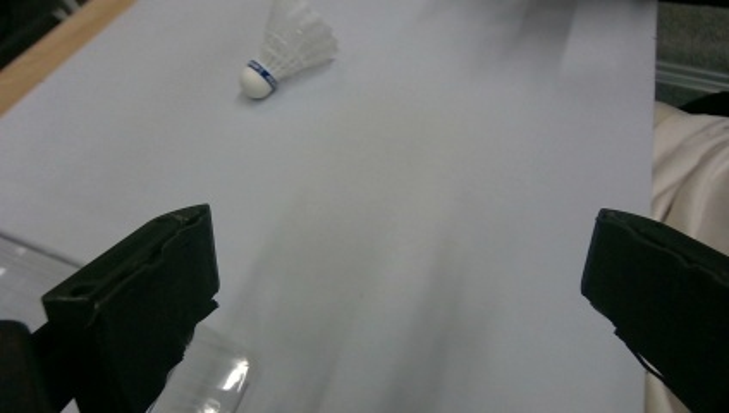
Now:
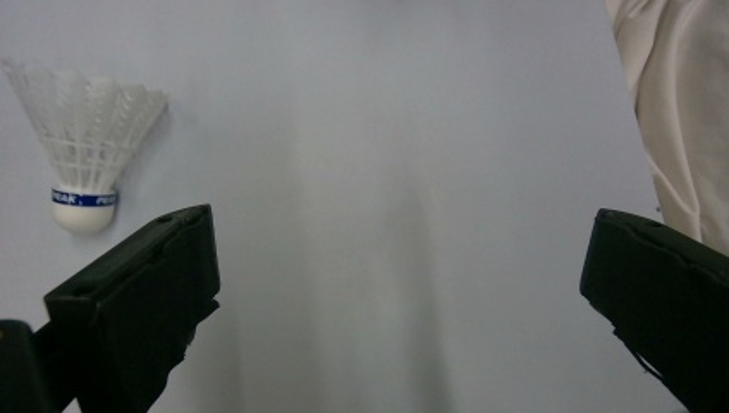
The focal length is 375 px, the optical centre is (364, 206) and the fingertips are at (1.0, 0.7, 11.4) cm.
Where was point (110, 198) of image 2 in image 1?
[273, 82]
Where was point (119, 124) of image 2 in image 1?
[307, 42]
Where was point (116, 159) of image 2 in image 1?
[292, 62]
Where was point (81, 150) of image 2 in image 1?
[280, 44]
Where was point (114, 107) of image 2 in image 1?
[311, 30]
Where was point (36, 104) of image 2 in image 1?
[278, 11]
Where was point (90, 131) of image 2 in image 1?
[291, 36]
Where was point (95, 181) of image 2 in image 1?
[275, 65]
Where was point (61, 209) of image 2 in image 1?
[248, 71]
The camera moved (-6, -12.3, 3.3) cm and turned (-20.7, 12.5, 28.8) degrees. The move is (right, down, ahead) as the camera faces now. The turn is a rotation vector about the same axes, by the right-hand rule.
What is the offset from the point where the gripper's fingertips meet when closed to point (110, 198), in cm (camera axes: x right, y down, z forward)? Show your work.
In image 1: (273, 82)
Lens distortion: small
Corrected for the turn = (273, 82) rotated by (20.7, -12.5, -28.8) degrees = (47, -7)
Parallax in y = -7 - 198 = -205 px
Pixels from centre = -7 - 206 = -213 px
Depth = (focal length × move down - pixels from centre × move ahead) / parallax = (375 × (-12.3) - (-213) × 3.3) / (-205) = (-4612.5 - (-702.9)) / (-205) = -3909.6 / (-205) = 19.1 cm
Right of the camera ≈ -13.1 cm
Down from the camera ≈ -0.5 cm
Offset = (right, down, depth) - fingertips = (-13.1, -0.5, 19.1) - (1.0, 0.7, 11.4) = (-14.1, -1.2, 7.7) cm
Would the fingertips close on that exact spot? no
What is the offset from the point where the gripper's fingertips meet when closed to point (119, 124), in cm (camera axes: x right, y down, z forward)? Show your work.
In image 1: (307, 42)
Lens distortion: small
Corrected for the turn = (307, 42) rotated by (20.7, -12.5, -28.8) degrees = (50, -84)
Parallax in y = -84 - 124 = -208 px
Pixels from centre = -84 - 206 = -290 px
Depth = (focal length × move down - pixels from centre × move ahead) / parallax = (375 × (-12.3) - (-290) × 3.3) / (-208) = (-4612.5 - (-957)) / (-208) = -3655.5 / (-208) = 17.6 cm
Right of the camera ≈ -11.7 cm
Down from the camera ≈ -3.9 cm
Offset = (right, down, depth) - fingertips = (-11.7, -3.9, 17.6) - (1.0, 0.7, 11.4) = (-12.7, -4.6, 6.2) cm
Would the fingertips close on that exact spot? no
